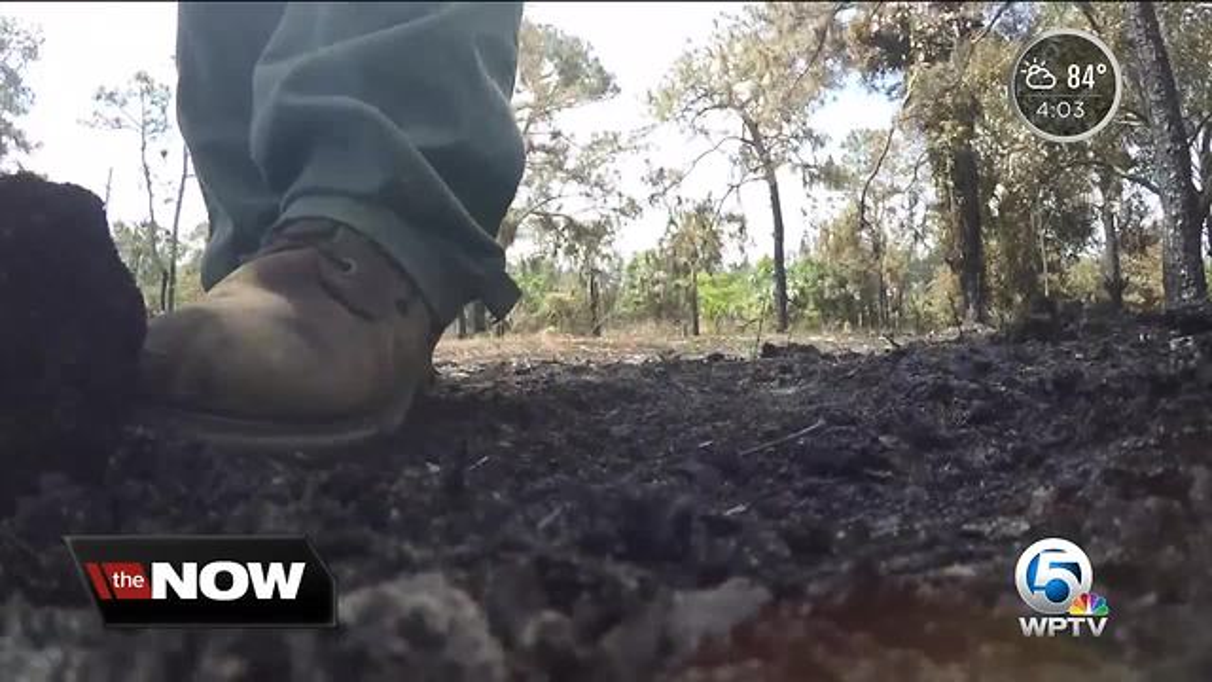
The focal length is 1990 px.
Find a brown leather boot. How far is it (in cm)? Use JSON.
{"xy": [294, 349], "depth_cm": 129.8}
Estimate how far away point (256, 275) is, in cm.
132.1
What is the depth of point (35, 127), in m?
1.384
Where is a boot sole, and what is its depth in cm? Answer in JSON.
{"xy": [279, 429], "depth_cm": 128.2}
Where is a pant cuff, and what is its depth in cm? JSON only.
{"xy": [415, 256], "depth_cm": 135.8}
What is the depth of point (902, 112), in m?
1.406
